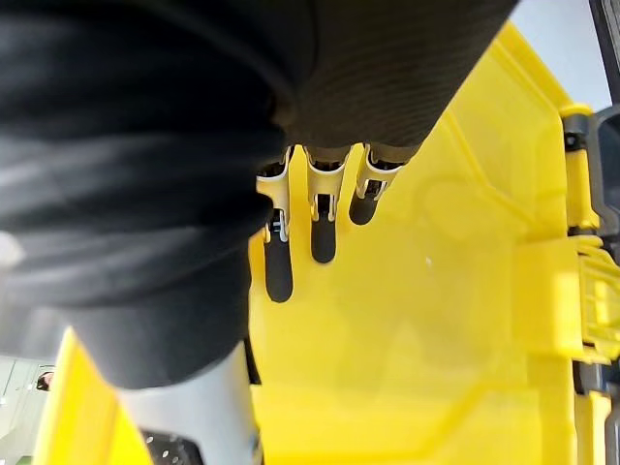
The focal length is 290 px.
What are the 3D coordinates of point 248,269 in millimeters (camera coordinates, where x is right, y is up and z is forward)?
(-13, -6, 70)

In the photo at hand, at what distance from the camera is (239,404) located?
0.071 m

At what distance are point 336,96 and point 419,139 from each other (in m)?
0.035

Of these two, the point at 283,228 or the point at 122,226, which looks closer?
the point at 122,226

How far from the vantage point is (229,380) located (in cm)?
6.8

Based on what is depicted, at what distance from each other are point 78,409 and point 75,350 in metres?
0.027

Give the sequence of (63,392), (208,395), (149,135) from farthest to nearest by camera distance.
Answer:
(63,392) > (208,395) > (149,135)

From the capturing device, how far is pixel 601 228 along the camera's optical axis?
0.809 ft

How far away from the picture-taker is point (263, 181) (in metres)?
0.117

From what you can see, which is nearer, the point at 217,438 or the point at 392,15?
the point at 392,15

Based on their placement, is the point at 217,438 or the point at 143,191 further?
the point at 217,438

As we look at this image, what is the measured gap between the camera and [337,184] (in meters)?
0.135

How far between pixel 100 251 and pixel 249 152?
0.031 m

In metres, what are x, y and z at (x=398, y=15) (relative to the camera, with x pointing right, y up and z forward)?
(0.016, 0.038, 0.048)

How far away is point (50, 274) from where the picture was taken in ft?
0.158

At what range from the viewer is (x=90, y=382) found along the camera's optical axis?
0.118 metres

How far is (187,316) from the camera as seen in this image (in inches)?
2.32

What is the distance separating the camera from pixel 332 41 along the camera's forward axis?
51mm

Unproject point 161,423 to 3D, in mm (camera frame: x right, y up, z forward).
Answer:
(-31, -39, 64)

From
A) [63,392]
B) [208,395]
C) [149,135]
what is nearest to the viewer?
[149,135]

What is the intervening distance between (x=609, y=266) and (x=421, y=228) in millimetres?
166

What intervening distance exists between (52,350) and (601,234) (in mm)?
386

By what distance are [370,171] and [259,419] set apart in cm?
13.4
